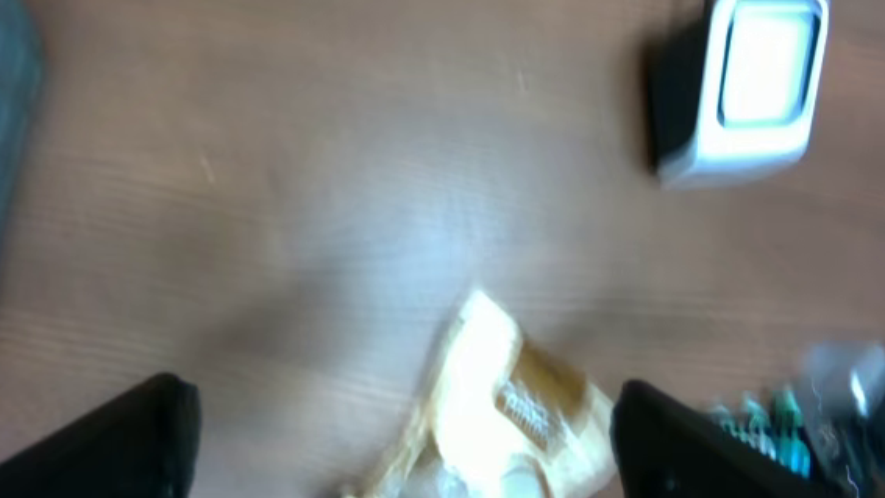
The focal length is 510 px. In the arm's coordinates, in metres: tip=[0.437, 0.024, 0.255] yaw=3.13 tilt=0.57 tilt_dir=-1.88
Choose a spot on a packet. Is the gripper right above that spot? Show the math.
Packet: pixel (508, 431)
Spot straight below the gripper: (326, 303)
Offset right in the picture ≈ 0.122 m
Offset up in the picture ≈ -0.085 m
Picture right, in the arm's axes = (cos(yaw), sin(yaw)) = (cos(3.13), sin(3.13)) = (-1.000, 0.012)
Picture up, in the arm's axes = (-sin(yaw), cos(yaw)) = (-0.012, -1.000)
Move = offset right × picture right + offset up × picture up = 0.122 × (-1.000, 0.012) + (-0.085) × (-0.012, -1.000) = (-0.121, 0.086) m
New position = tip + move = (0.437, 0.024) + (-0.121, 0.086) = (0.316, 0.110) m
Length of the move = √((-0.121)² + 0.086²) = 0.148 m
Lined up (within 0.02 m)? 0.148 ≥ 0.02, so no
